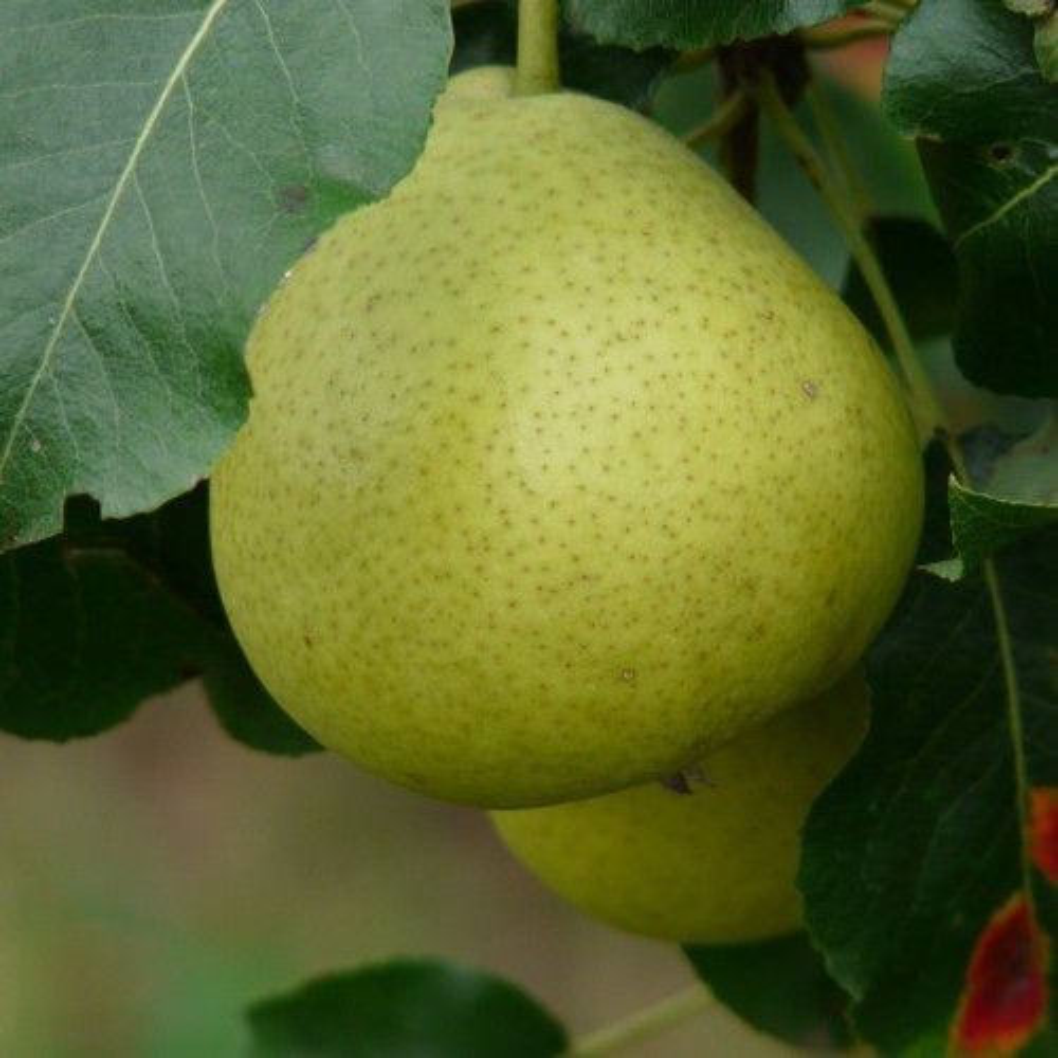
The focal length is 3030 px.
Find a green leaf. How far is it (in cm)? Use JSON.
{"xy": [777, 989], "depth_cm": 40.5}
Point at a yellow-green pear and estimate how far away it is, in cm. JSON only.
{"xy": [555, 464], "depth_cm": 29.9}
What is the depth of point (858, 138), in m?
0.460
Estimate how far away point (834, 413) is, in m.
0.312
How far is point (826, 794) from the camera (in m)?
0.340
